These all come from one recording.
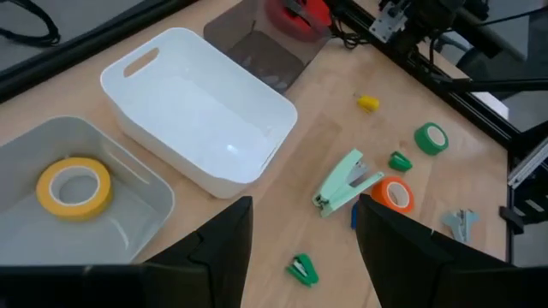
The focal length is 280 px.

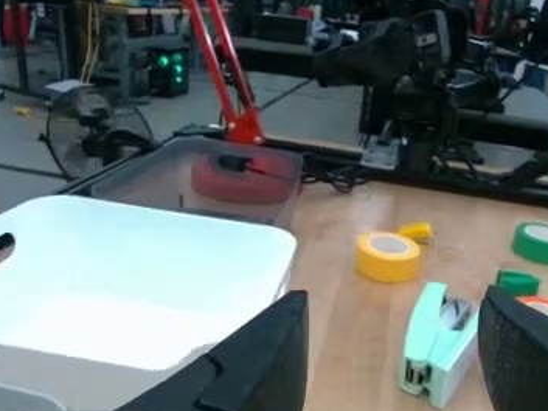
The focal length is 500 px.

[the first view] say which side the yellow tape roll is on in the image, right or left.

left

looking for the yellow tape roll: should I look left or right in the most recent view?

right

